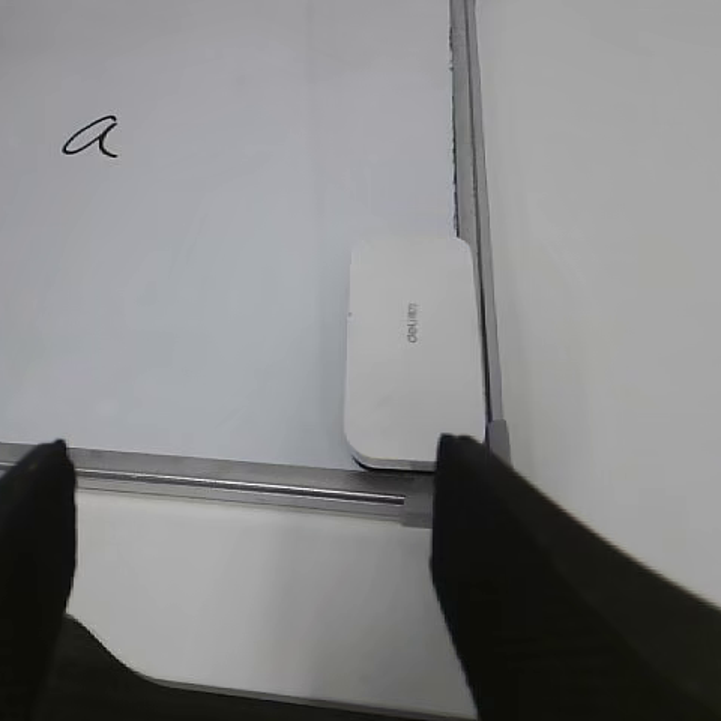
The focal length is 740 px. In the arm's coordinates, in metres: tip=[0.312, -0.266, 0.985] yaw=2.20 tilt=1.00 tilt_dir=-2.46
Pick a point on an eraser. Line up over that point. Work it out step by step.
Eraser: at (412, 352)
Spot straight below the gripper: (283, 685)
Gap right in the image ≈ 0.067 m
Gap up in the image ≈ 0.137 m
Image right, in the arm's axes = (cos(yaw), sin(yaw)) = (cos(2.20), sin(2.20)) = (-0.589, 0.808)
Image up, in the arm's axes = (-sin(yaw), cos(yaw)) = (-0.808, -0.589)
Move = gap right × image right + gap up × image up = 0.067 × (-0.589, 0.808) + 0.137 × (-0.808, -0.589) = (-0.150, -0.027) m
New position = tip + move = (0.312, -0.266) + (-0.150, -0.027) = (0.162, -0.293) m
Distance to move = √((-0.150)² + (-0.027)²) = 0.152 m
Lined up before the move (within 0.02 m)? 0.152 ≥ 0.02, so no
